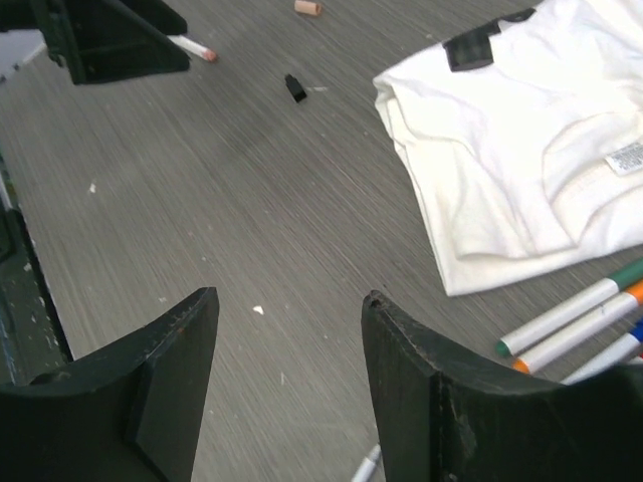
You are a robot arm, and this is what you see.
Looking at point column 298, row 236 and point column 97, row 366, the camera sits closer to point column 97, row 366.
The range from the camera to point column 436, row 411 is 7.2 cm.
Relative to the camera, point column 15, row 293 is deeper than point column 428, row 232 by 11.3 cm.
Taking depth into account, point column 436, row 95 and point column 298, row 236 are 17.1 cm apart.
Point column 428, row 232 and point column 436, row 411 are 30.6 cm apart.
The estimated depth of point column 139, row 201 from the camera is 47.9 cm.
